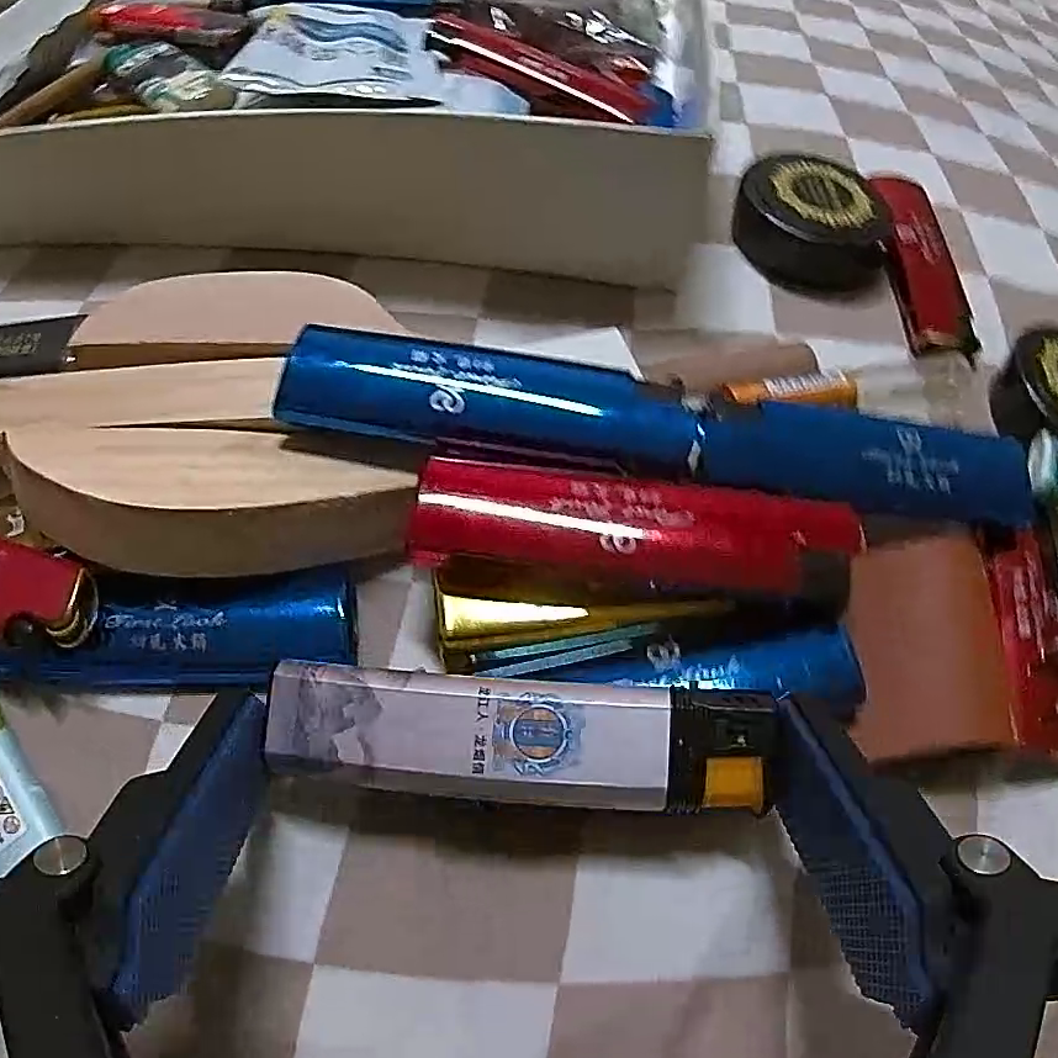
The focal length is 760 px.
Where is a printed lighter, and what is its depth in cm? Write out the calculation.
Pixel: (360, 384)
Edge pixels: (283, 373), (697, 426)
Span in the image = √((697 - 283)² + (426 - 373)²) = 417 px
True span ≈ 8.0 cm
Depth = focal length · true span / span in the image = 760 · 8.0 / 417 = 14.6 cm
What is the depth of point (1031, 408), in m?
0.163
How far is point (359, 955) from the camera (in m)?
0.104
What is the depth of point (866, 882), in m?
0.075
